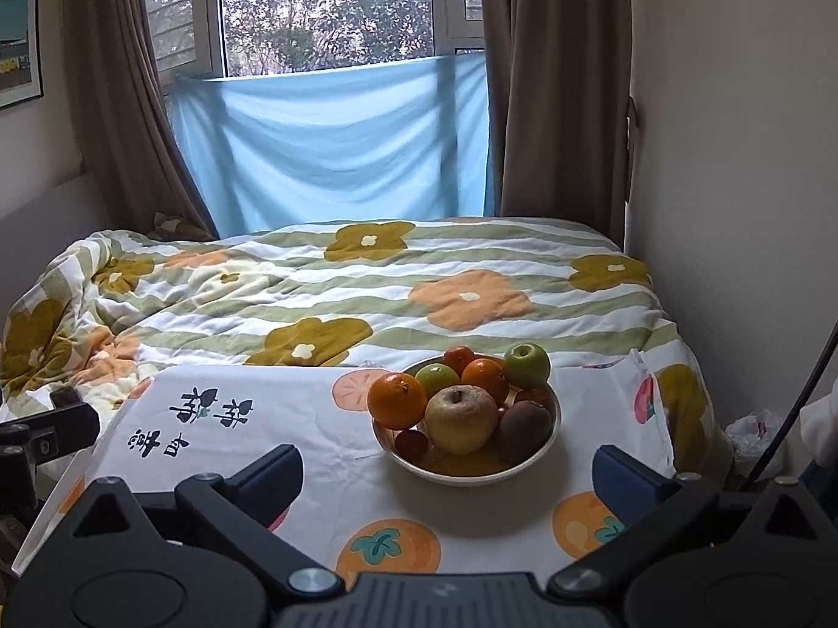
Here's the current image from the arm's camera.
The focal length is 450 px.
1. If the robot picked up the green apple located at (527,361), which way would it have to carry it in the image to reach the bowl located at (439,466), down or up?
down
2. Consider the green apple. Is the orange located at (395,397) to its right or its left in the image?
left
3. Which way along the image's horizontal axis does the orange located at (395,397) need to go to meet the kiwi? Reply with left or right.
right
